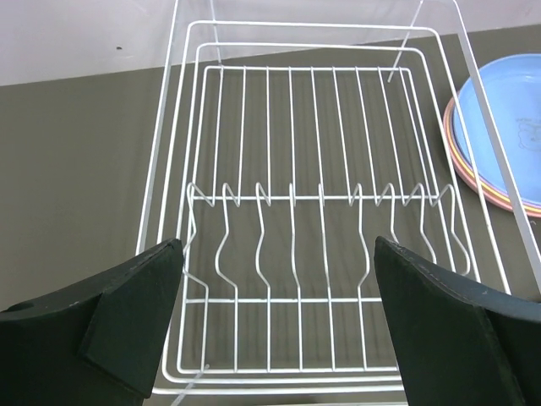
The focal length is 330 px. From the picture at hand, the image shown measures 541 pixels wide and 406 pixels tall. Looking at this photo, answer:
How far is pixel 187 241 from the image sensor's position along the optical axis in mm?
359

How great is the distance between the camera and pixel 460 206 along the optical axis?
0.349 metres

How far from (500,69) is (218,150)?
0.374 meters

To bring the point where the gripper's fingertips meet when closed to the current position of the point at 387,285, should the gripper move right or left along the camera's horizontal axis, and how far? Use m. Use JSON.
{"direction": "right", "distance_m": 0.043}

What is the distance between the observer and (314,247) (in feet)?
1.187

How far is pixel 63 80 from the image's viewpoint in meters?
0.442

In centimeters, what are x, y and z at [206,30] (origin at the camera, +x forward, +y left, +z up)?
(42.0, 8.7, 22.1)

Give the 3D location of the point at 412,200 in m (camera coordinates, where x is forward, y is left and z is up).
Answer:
(0.390, -0.162, 0.004)

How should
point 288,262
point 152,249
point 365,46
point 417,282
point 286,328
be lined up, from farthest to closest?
point 365,46, point 288,262, point 286,328, point 152,249, point 417,282

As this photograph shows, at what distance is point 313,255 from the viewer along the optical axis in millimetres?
358

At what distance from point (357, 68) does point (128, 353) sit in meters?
0.457

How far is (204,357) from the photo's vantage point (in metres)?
0.313

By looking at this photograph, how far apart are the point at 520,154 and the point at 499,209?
0.235 ft

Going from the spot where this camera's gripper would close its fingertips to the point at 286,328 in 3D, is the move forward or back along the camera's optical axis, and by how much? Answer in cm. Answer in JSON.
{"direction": "forward", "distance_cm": 17.8}

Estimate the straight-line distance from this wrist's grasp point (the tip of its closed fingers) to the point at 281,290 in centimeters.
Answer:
20.6

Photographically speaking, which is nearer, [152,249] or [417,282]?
[417,282]

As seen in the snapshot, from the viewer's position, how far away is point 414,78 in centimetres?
46.2

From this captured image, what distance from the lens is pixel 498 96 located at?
1.378ft

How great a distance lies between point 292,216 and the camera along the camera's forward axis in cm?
37.4

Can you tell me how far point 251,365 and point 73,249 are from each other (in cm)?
22.5

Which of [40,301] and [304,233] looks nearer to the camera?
[40,301]

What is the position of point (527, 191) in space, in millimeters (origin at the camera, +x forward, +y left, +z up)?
(375, -291, 14)

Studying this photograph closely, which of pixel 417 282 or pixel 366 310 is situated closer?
pixel 417 282

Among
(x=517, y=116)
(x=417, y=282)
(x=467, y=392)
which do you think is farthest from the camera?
(x=517, y=116)

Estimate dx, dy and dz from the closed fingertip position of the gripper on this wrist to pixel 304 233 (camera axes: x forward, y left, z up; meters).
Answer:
(0.218, -0.032, -0.014)

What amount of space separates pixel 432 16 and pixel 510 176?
0.985 ft

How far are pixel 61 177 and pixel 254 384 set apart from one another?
1.038 ft
